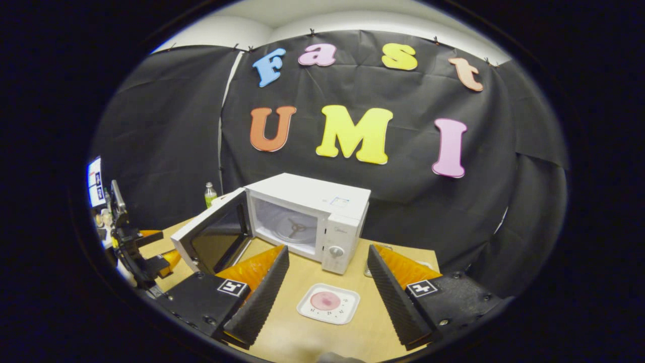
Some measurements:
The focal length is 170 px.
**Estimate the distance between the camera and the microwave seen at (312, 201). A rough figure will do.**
about 504 mm

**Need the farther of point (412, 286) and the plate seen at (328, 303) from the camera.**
the plate seen at (328, 303)

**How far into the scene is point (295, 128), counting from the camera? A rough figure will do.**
about 806 mm

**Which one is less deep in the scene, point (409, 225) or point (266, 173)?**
point (409, 225)

